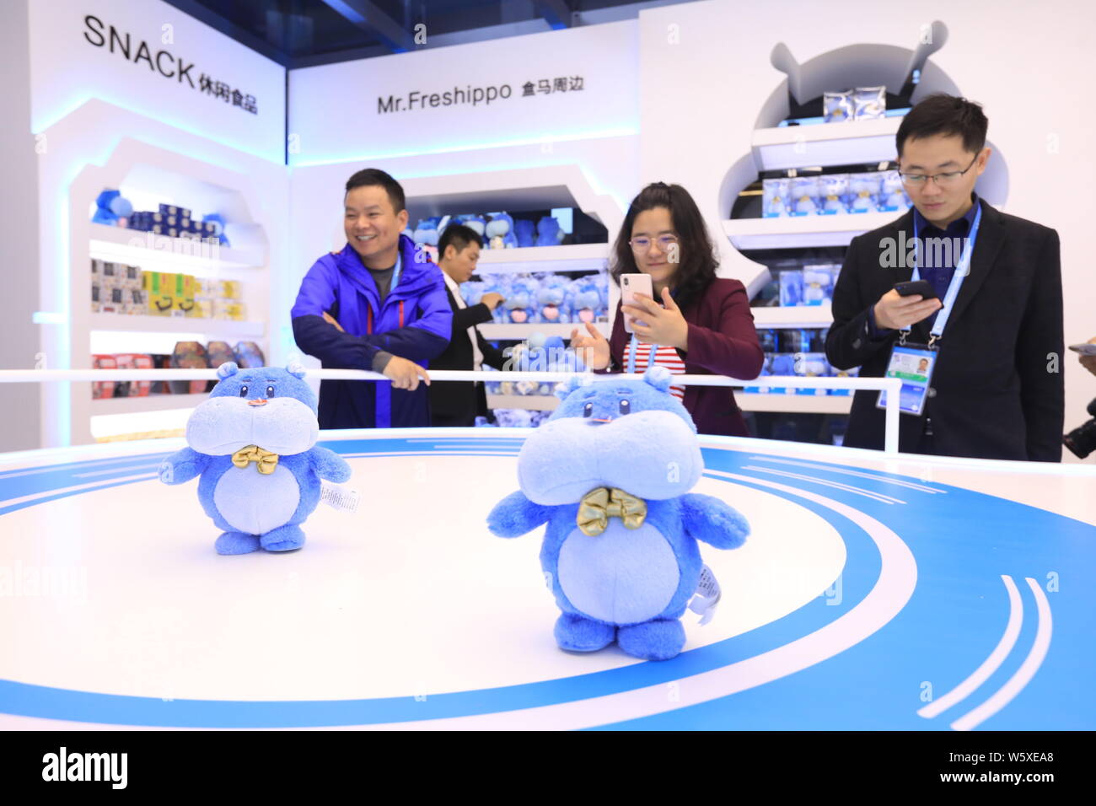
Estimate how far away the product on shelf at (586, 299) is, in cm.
477.0
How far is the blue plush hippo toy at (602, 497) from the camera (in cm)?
61.3
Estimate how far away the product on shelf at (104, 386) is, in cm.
457.0
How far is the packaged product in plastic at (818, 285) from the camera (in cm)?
425.4
